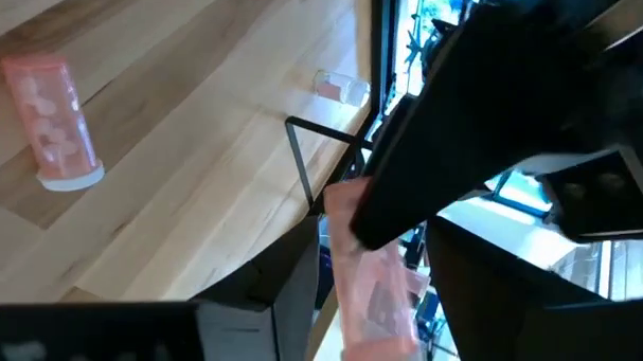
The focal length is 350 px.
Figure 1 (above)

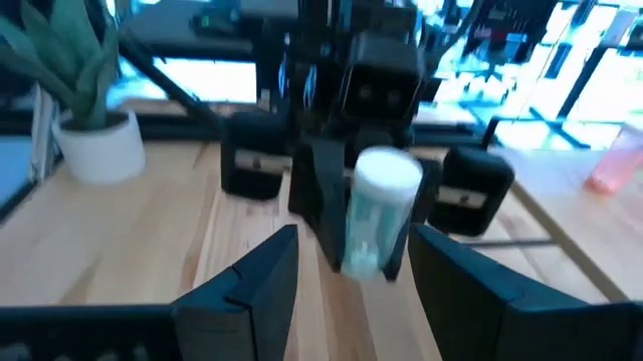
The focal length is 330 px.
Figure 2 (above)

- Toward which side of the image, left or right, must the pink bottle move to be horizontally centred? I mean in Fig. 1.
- Right.
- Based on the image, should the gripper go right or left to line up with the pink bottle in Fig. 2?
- Right.
